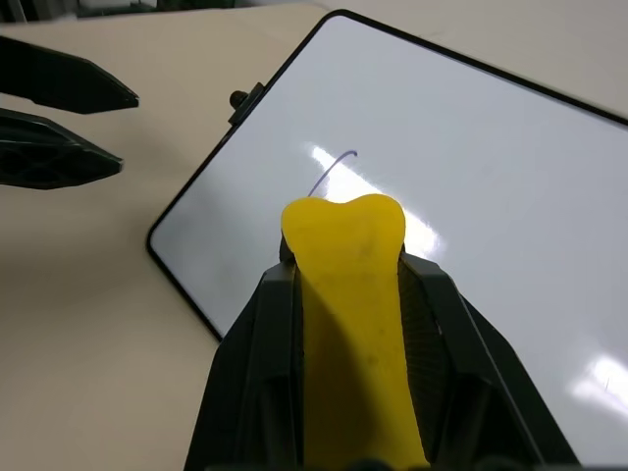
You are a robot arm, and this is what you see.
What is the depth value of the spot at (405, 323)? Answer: About 0.089 m from the camera.
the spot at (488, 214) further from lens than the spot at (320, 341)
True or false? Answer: True
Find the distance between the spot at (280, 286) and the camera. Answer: The spot at (280, 286) sits about 0.081 m away.
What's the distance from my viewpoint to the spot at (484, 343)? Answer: It's about 0.065 m away.
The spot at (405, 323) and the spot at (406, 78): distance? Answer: Estimated: 0.157 m.
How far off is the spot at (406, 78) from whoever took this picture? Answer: The camera is 0.203 m from the spot at (406, 78).
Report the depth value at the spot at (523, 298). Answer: Roughly 0.154 m.
